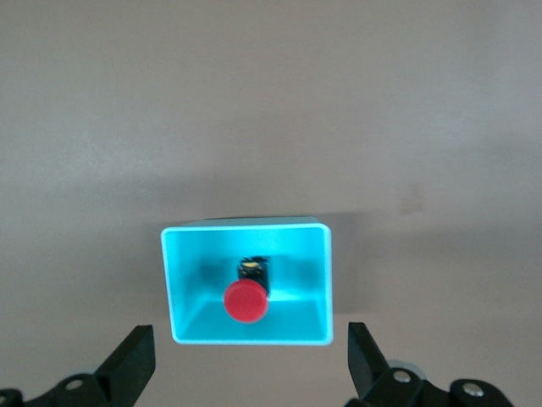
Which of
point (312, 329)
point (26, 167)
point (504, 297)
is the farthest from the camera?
point (26, 167)

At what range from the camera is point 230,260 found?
1.160 feet

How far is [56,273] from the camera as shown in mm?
375

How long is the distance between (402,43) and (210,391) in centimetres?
42.3

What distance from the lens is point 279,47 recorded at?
1.032ft

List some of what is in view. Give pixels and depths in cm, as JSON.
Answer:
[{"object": "cyan bin", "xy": [246, 226], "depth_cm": 27.5}, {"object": "red button", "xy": [247, 303], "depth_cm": 27.5}]

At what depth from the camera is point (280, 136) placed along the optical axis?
0.328m

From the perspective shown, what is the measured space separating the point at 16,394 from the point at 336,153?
0.288 meters

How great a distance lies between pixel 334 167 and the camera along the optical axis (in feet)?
1.076

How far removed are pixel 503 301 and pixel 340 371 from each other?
18.6 centimetres

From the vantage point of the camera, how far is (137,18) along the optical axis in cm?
32.3

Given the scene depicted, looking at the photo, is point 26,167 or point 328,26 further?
point 26,167

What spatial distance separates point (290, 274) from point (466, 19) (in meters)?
0.294

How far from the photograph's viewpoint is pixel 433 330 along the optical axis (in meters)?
0.345

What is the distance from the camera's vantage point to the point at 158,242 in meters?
0.358

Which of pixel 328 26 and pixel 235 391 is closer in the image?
pixel 328 26

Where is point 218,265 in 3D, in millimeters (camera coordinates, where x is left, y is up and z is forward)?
(59, -63, 356)

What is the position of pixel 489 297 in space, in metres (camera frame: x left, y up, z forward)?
(-0.222, -0.092, 0.334)
